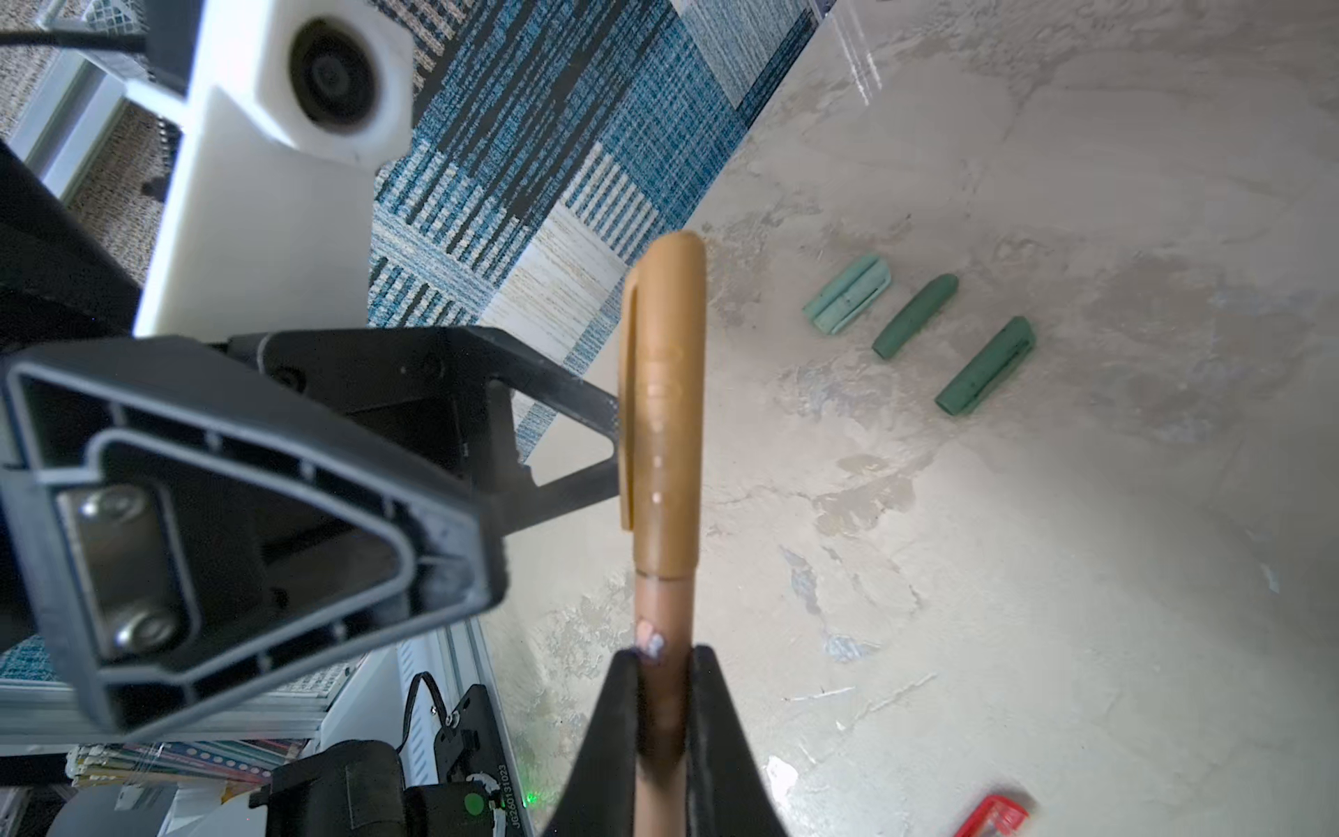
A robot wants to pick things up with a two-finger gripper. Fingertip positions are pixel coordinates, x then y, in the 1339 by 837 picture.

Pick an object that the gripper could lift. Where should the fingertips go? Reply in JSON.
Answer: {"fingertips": [[958, 355], [1022, 392]]}

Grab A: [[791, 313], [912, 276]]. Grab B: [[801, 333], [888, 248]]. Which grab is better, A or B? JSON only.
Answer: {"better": "B", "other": "slips"}

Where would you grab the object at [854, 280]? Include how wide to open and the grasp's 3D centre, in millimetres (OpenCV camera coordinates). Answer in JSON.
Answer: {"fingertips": [[805, 336], [898, 257]], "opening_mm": 76, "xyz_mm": [132, -75, 331]}

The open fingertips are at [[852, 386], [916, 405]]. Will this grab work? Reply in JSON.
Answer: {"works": false, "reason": "misses"}

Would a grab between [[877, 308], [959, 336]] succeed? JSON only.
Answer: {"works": true}

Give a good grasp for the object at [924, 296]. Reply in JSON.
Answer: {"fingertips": [[894, 308], [939, 334]]}

